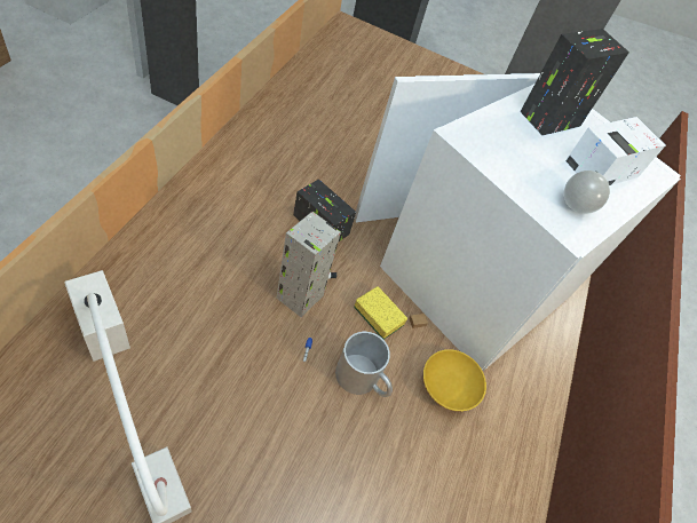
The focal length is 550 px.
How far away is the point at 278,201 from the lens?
1280mm

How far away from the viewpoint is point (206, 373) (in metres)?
1.007

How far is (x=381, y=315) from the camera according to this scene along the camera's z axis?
1.112 m

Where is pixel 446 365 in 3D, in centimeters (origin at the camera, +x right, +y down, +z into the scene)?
(19.8, 20.9, 109.6)

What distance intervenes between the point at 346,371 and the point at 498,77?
623mm

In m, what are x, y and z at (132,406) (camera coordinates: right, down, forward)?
(-0.365, 0.246, 0.950)

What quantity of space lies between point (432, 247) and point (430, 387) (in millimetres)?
270

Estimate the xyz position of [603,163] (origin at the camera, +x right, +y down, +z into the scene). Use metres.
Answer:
(0.406, -0.156, 0.862)

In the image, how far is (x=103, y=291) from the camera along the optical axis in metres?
0.962

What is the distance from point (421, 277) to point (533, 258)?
0.296 meters

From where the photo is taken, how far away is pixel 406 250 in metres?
1.118

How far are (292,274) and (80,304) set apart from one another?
1.172 feet

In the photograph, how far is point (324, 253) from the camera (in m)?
0.979

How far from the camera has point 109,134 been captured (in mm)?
2196

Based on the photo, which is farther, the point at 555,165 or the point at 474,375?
the point at 474,375

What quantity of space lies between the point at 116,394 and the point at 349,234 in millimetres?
642

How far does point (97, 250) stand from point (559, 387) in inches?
38.25

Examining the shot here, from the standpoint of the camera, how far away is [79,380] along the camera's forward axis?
960mm

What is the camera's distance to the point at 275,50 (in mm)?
1484
